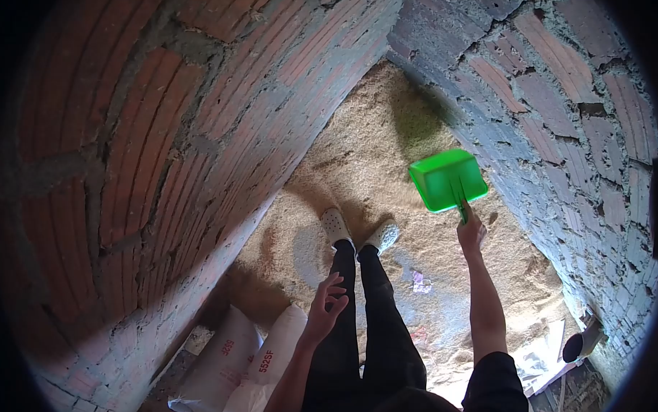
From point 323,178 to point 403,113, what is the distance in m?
0.45

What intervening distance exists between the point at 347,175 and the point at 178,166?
31.77 inches

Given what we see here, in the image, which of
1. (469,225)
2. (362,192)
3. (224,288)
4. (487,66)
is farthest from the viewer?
(224,288)

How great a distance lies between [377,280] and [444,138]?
664 mm

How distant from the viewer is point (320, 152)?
85.7 centimetres

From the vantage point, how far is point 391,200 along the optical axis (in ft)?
3.43

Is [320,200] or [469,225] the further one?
[320,200]

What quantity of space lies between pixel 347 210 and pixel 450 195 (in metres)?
0.60

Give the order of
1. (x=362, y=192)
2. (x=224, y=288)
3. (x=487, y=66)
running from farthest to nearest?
(x=224, y=288), (x=362, y=192), (x=487, y=66)

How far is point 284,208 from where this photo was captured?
1134 mm

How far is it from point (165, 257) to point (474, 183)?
80.4 cm

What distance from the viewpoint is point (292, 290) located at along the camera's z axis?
52.46 inches

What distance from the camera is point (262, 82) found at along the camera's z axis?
206 millimetres

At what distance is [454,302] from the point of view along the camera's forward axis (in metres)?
1.25

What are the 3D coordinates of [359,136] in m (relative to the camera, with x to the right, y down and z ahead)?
(0.115, -0.260, 0.802)

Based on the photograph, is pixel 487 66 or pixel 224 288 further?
pixel 224 288

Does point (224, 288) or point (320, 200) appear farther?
point (224, 288)

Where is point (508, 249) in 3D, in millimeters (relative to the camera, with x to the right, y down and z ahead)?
(1176, 279, 1073)

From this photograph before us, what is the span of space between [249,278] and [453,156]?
136.1 cm

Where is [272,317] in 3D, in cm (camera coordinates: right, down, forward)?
(-40.5, 80.0, 141.3)

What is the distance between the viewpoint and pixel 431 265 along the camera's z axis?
119.3cm

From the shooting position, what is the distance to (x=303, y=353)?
1.310 ft

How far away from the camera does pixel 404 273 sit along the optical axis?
4.011 feet
